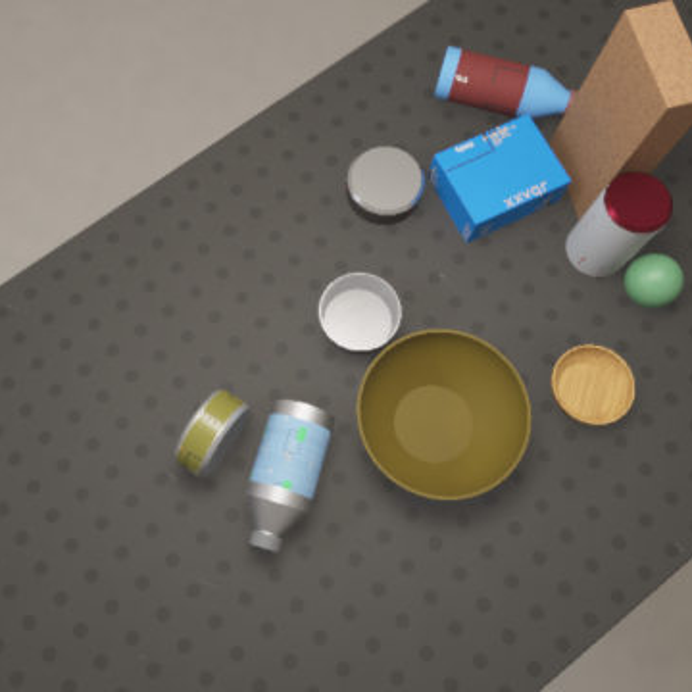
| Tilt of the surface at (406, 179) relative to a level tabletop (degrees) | 0 |
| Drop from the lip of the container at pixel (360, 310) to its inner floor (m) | 0.034 |
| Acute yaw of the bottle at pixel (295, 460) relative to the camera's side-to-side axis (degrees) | 75 |
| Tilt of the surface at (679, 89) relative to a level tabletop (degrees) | 0 |
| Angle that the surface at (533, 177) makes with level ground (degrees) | 0 |
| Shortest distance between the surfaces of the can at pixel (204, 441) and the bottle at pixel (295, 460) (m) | 0.021 |
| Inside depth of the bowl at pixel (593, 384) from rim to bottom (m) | 0.023 |
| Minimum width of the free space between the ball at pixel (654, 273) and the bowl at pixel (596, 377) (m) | 0.065 |
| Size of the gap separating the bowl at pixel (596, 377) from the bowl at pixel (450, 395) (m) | 0.049 |
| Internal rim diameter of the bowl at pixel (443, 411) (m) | 0.161 |
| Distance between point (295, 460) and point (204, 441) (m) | 0.088 |
